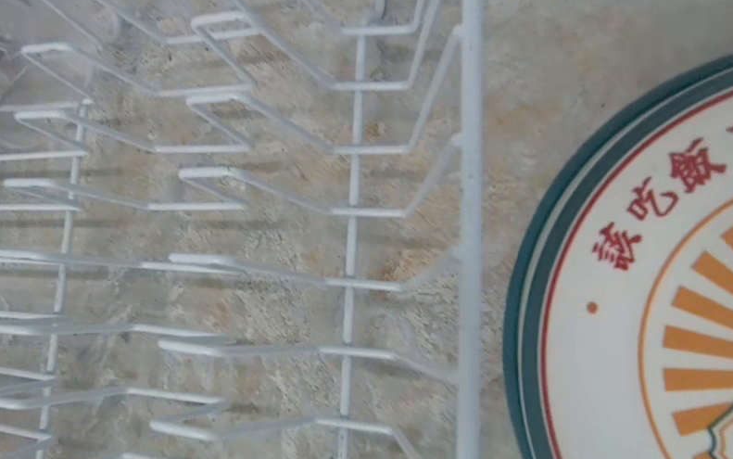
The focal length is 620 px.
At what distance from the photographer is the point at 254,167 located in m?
0.292

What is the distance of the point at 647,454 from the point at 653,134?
0.092 m

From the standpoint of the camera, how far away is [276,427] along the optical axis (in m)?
0.270

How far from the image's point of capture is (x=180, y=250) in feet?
0.976

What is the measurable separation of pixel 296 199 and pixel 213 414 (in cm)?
9.9

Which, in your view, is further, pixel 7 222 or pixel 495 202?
pixel 7 222

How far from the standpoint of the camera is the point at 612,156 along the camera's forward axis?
0.210m

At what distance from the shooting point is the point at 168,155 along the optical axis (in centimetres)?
30.7

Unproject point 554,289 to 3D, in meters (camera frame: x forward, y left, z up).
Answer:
(0.210, -0.059, -0.018)

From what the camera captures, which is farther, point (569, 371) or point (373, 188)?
point (373, 188)

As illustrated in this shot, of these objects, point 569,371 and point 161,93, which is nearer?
point 569,371

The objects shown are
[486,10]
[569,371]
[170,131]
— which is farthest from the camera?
[170,131]

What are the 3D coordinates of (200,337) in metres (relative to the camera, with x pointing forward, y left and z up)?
(0.288, 0.080, -0.047)

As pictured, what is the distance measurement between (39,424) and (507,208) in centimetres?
25.1

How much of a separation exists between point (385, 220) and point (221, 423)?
114 millimetres

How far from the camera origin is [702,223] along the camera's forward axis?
20.9cm

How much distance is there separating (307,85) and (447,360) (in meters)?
0.131

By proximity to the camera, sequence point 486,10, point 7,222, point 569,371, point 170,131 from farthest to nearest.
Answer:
point 7,222 > point 170,131 > point 486,10 > point 569,371

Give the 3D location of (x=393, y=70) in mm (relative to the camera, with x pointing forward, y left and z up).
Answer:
(279, -10, 67)

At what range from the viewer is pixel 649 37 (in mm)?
251

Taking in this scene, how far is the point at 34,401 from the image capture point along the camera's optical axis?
0.303m

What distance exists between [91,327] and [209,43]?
0.481 feet

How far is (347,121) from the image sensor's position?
0.282 meters
